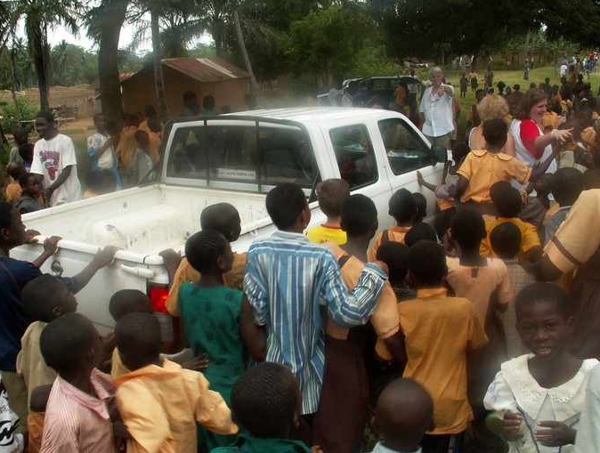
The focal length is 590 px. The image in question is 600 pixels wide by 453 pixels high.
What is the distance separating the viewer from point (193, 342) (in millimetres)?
2930

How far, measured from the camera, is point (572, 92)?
1605cm

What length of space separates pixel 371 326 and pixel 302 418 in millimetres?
571

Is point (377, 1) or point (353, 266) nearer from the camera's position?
point (353, 266)

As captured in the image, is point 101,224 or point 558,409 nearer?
point 558,409

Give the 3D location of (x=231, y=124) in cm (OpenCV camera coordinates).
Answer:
(-58, -86, 498)

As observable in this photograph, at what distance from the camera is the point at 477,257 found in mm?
3188

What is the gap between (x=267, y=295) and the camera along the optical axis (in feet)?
9.14

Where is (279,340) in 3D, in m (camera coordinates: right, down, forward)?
(-0.10, 0.54, 2.81)

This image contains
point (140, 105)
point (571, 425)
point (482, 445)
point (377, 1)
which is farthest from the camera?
point (140, 105)

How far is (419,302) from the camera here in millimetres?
2776

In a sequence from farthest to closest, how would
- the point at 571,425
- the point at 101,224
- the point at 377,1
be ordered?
the point at 377,1, the point at 101,224, the point at 571,425

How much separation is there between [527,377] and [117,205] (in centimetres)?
375

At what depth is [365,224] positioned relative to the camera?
10.2 ft

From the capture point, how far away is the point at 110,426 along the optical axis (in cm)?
230

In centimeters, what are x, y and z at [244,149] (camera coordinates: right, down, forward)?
(-47, -65, 498)

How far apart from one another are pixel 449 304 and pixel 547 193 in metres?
2.61

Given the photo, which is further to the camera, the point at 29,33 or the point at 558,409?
the point at 29,33

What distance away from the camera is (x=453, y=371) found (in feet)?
9.17

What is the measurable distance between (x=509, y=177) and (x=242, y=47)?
19.0m

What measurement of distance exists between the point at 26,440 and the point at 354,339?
5.32ft

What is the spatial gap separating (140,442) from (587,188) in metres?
3.14

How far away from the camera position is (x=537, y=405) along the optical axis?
226 centimetres
